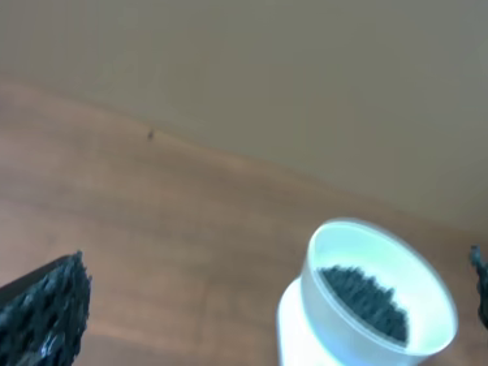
the bowl at pixel (376, 311) separation from fingertips (inches): 16.0
